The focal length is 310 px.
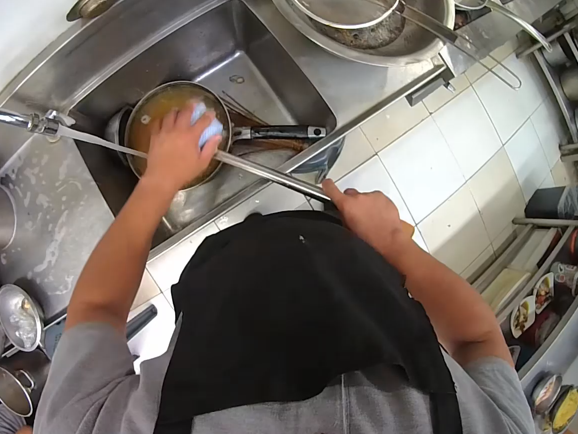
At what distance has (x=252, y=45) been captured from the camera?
29.40 inches

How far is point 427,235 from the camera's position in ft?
4.893

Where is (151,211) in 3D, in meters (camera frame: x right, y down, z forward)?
(-0.197, -0.006, 0.412)

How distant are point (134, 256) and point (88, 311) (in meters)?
0.100

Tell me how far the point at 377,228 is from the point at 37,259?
2.243ft

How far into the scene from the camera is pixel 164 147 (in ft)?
1.463

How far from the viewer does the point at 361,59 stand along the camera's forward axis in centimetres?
42.9

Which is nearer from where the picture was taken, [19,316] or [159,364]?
[159,364]

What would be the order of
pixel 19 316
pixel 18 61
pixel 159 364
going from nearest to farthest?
pixel 159 364, pixel 18 61, pixel 19 316

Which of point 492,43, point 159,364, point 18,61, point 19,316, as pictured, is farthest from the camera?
point 492,43

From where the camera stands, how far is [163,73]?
667 mm

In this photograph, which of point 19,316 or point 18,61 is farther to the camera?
point 19,316

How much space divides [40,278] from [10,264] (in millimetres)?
114

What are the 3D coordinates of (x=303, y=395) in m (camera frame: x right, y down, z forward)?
(0.014, 0.123, 0.188)

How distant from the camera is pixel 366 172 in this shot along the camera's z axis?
1.397m

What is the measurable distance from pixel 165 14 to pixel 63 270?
0.570 meters

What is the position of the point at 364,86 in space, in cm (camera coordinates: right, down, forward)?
(15.5, -25.1, 55.6)

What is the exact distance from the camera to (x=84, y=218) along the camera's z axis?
20.14 inches

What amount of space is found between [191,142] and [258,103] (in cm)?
37.7

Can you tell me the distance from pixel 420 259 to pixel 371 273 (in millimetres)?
158

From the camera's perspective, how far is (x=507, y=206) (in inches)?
60.94

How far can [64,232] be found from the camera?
0.507 meters
